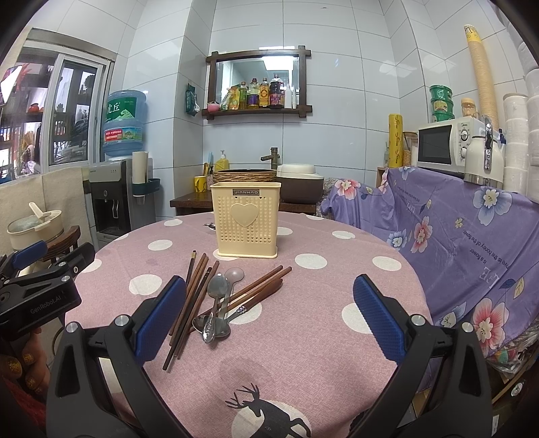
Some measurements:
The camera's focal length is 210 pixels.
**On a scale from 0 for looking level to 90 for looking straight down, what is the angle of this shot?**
16 degrees

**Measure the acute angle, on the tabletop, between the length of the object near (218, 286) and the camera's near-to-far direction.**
1 degree

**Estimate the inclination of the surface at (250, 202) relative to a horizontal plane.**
89 degrees

